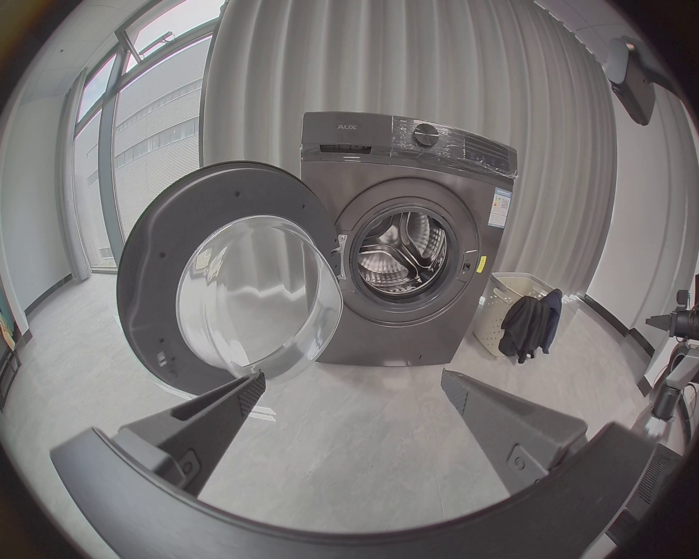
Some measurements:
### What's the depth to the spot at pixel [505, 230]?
The spot at pixel [505, 230] has a depth from the camera of 98.8 cm.

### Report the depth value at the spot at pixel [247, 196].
The photo places the spot at pixel [247, 196] at a depth of 24.6 cm.

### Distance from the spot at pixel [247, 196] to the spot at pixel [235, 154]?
The vector from the spot at pixel [235, 154] to the spot at pixel [247, 196] has a length of 90.3 cm.

